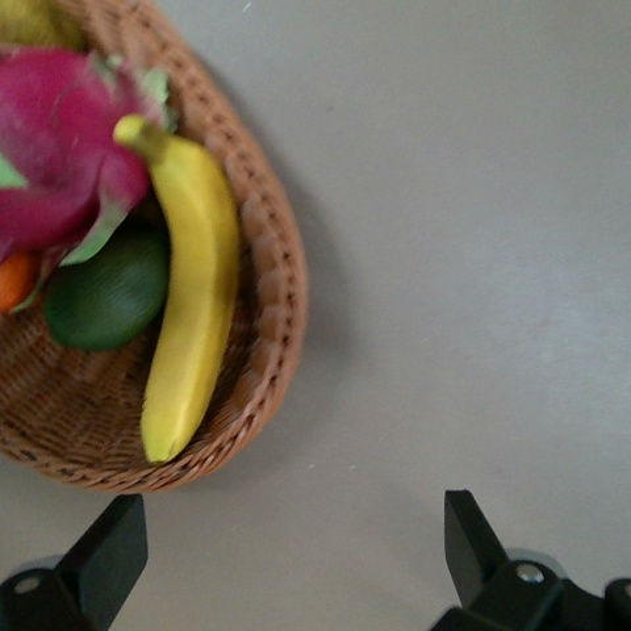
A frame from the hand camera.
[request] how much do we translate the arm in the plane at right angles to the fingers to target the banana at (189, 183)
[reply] Left 6.3 cm, up 11.8 cm
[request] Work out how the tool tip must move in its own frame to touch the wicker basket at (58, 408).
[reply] Left 16.7 cm, down 2.0 cm, forward 17.2 cm
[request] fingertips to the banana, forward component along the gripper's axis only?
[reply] Approximately 12.3 cm
